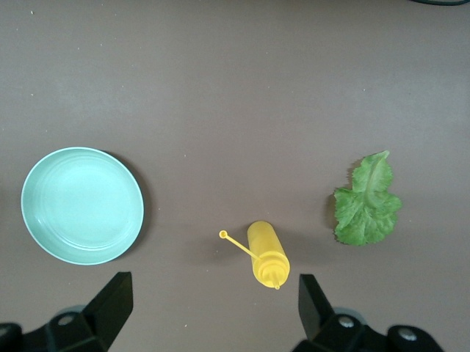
the ruffled green lettuce leaf at (368, 202) width estimate: 96 mm.
closer one (the yellow mustard bottle at (266, 253), the mint-green plate at (80, 206)): The yellow mustard bottle.
measured depth of the ruffled green lettuce leaf at (368, 202): 477 mm.
the ruffled green lettuce leaf at (368, 202) estimated length: 138 mm.
